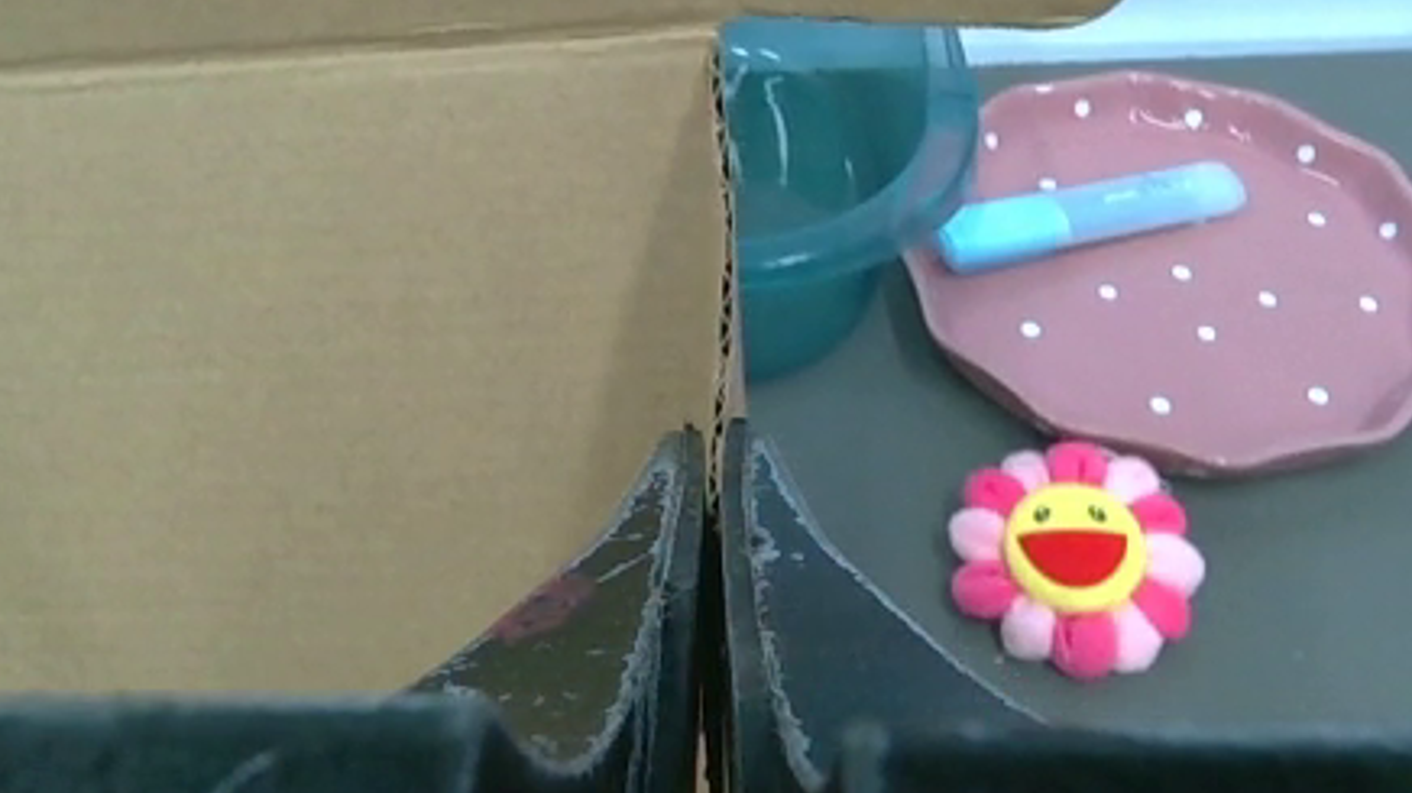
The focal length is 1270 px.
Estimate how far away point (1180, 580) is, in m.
0.356
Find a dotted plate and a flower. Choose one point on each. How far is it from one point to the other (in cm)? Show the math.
Dotted plate: pixel (1274, 338), depth ≈ 42.6 cm
Flower: pixel (1070, 548), depth ≈ 35.9 cm
Gap in the image plane ≈ 10.3 cm
Depth gap = 42.6 - 35.9 = 6.7 cm
Distance = sqrt(gap in the image plane^2 + depth gap^2) = sqrt(10.3^2 + 6.7^2) = 12.3 cm
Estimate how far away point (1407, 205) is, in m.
0.456
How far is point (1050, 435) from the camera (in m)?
0.393
